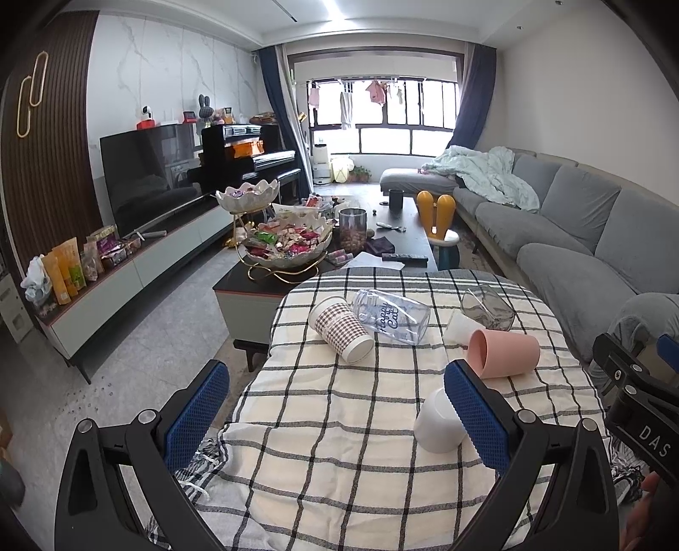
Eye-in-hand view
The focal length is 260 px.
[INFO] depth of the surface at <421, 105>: 3.492 m.
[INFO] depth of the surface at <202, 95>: 1.757 m.
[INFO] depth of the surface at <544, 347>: 0.359 m.
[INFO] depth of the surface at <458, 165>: 2.153 m.
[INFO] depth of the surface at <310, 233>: 0.813 m.
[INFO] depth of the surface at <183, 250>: 1.610 m.
